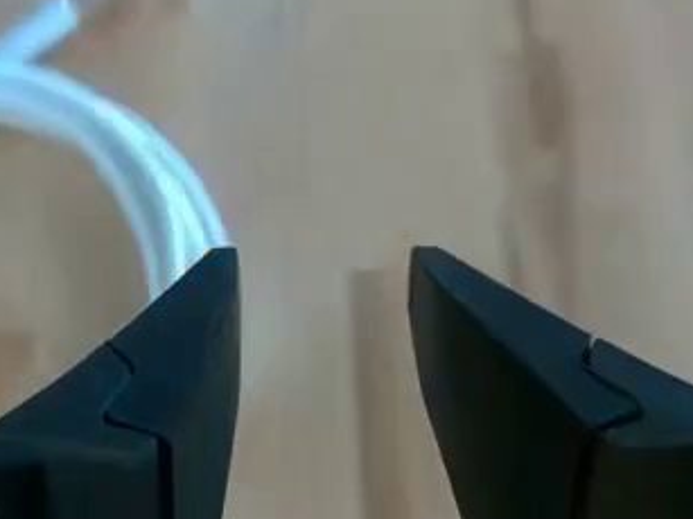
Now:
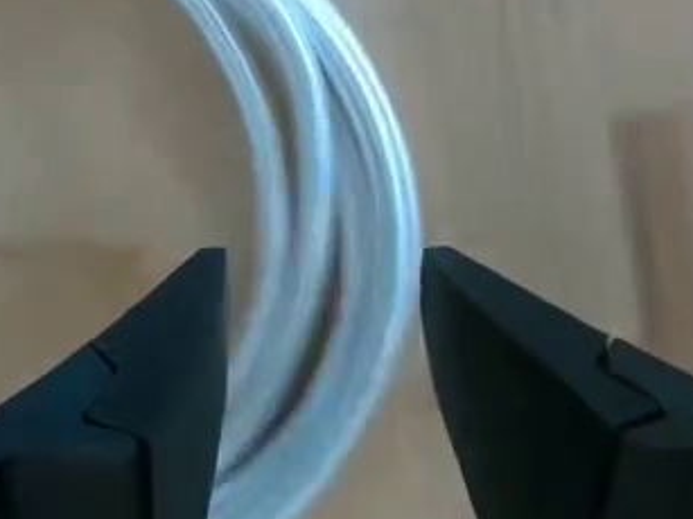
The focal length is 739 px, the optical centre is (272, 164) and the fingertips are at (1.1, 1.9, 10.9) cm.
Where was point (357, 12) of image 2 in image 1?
[203, 175]
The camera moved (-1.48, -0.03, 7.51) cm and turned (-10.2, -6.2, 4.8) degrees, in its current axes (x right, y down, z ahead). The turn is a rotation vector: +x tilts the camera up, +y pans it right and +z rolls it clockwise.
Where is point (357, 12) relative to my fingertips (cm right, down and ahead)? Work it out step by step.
In image 1: (203, 175)
Lens distortion: small
Without the rotation = (203, 175) rotated by (10.2, 6.2, -4.8) degrees = (279, 45)
Shift in x = 279 − 357 = -78 px
Pixels from centre = 279 − 272 = 7 px
Depth = (focal length × move right − pixels from centre × move ahead) / shift = (739 × (-1.48) − 7 × 7.51) / (-78) = (-1093.72 − 52.57) / (-78) = -1146.29 / (-78) = 14.7 cm
Right of the camera = (x − centre x) × depth / focal length = (357 − 272) × 14.7 / 739 = 1.7 cm
Down from the camera = (y − centre y) × depth / focal length = (12 − 164) × 14.7 / 739 = -3.0 cm
Offset = (right, down, depth) − fingertips = (1.7, -3.0, 14.7) − (1.1, 1.9, 10.9) = (0.6, -4.9, 3.8) cm
Between the fingers? no
